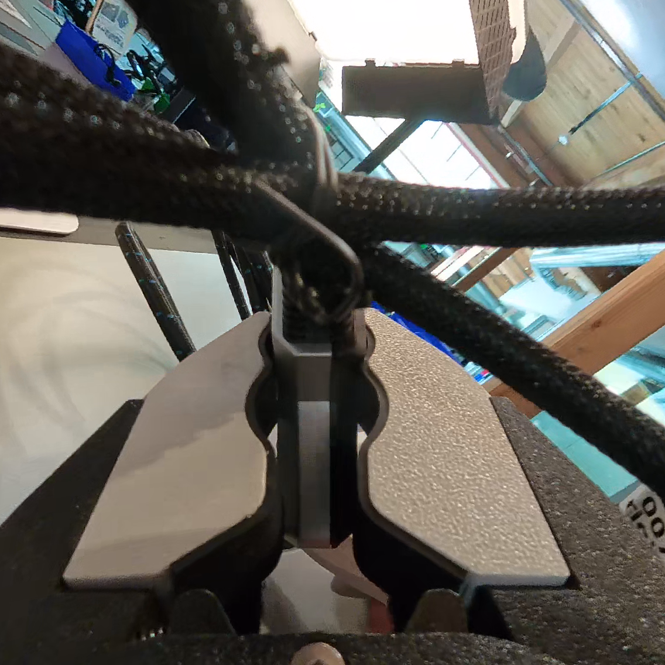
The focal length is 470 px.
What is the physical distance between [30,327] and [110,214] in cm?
17.2

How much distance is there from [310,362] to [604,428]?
0.048 metres

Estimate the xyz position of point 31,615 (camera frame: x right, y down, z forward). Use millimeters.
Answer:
(-37, 35, 56)

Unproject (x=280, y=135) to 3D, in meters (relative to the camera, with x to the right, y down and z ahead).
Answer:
(-0.007, -0.024, 0.059)

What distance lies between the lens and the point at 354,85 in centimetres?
69.2

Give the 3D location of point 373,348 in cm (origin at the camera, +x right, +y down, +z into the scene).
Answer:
(0.9, 0.4, 10.9)

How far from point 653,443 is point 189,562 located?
0.220 ft

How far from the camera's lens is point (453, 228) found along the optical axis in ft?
0.212

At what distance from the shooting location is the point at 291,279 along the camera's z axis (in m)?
0.081

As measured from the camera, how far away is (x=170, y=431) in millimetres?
84

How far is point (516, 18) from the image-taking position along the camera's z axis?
52.2 cm

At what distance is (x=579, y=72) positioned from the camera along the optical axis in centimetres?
433.0

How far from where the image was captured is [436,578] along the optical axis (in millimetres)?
64

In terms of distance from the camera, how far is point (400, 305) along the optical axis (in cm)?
7.1

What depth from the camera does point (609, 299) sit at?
5.812 ft
